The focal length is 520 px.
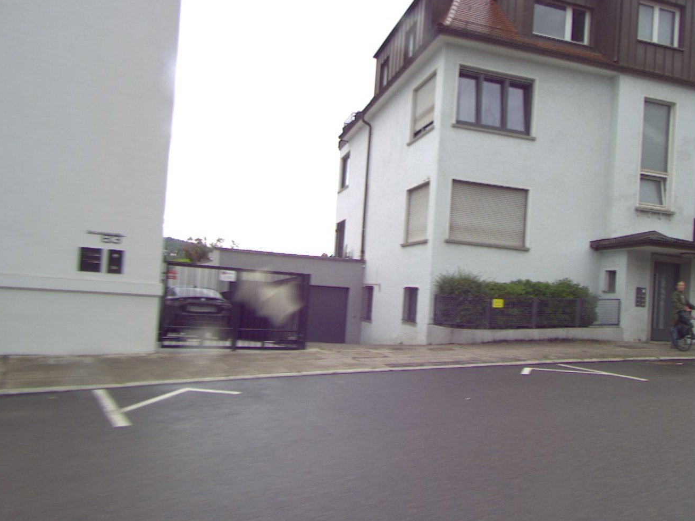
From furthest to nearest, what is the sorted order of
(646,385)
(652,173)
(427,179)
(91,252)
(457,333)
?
(652,173) > (427,179) > (457,333) > (91,252) > (646,385)

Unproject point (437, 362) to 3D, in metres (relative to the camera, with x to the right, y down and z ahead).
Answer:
(1.62, 1.78, 9.40)

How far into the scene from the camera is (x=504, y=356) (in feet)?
33.1

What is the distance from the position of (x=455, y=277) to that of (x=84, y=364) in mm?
8639

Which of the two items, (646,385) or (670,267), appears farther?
(670,267)

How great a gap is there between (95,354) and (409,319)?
848 centimetres

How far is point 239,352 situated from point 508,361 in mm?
4952

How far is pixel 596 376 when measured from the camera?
27.0ft

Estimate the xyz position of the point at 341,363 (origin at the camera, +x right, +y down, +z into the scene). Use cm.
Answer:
(-11, 164, 861)

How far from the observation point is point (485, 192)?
47.3 ft

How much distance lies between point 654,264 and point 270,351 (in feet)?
37.3

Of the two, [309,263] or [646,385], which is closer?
[646,385]

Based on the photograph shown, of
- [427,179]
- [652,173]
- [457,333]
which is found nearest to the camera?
[457,333]

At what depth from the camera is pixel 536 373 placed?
8486 mm

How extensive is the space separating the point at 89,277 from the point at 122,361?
1.70m

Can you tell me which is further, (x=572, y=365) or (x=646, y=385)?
(x=572, y=365)

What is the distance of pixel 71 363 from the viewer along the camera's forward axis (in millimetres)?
7750

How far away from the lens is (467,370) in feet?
27.7

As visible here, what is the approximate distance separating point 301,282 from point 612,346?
7429 mm

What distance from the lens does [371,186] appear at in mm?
19298

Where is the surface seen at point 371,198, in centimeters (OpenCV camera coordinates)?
(88, -219, 1924)

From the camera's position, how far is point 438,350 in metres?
10.8

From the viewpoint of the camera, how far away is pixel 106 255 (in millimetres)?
9004
